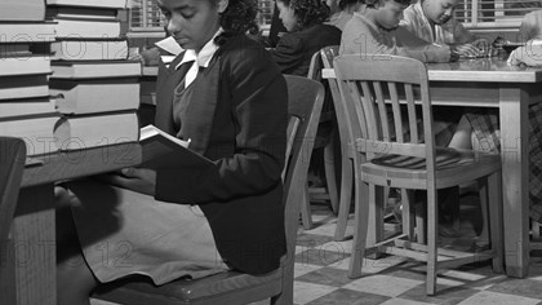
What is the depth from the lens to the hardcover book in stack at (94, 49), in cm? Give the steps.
Opposite edges: (50, 51), (128, 50)
Actual span across the view ≈ 11.9 cm
Span in pixels = √((128 - 50)² + (51 - 50)²) = 78 px
Focal length ≈ 940 px
Distance from the camera = focal length × actual span / span in pixels = 940 × 11.9 / 78 = 143.4 cm
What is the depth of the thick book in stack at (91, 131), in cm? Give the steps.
Opposite edges: (53, 135), (139, 128)
Actual span across the view ≈ 12.8 cm
Span in pixels = √((139 - 53)² + (135 - 128)²) = 86 px
Distance from the camera = focal length × actual span / span in pixels = 940 × 12.8 / 86 = 139.9 cm
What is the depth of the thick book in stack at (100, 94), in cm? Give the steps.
Opposite edges: (52, 97), (140, 96)
Actual span across the view ≈ 13.1 cm
Span in pixels = √((140 - 52)² + (97 - 96)²) = 88 px
Distance from the camera = focal length × actual span / span in pixels = 940 × 13.1 / 88 = 139.9 cm
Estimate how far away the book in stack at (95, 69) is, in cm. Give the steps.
Opposite edges: (51, 71), (141, 69)
Actual span across the view ≈ 13.5 cm
Span in pixels = √((141 - 51)² + (71 - 69)²) = 90 px
Distance from the camera = focal length × actual span / span in pixels = 940 × 13.5 / 90 = 141.0 cm
